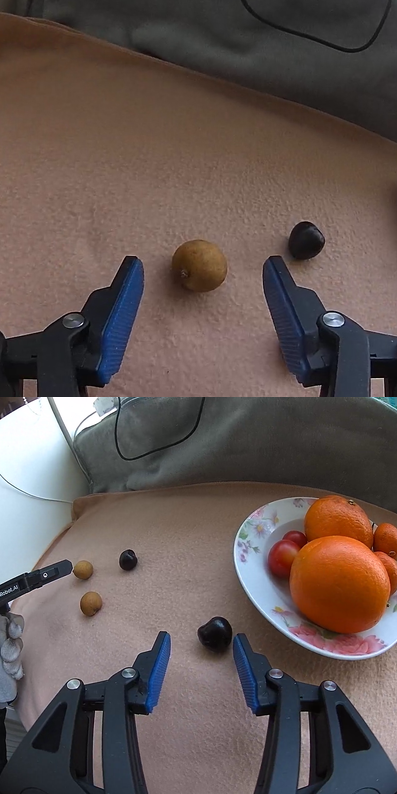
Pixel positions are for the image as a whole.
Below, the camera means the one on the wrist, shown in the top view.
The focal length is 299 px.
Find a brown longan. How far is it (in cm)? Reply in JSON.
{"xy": [200, 266], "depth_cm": 13.7}
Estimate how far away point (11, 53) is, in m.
0.21
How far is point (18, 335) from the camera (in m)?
0.10
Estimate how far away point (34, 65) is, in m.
0.22
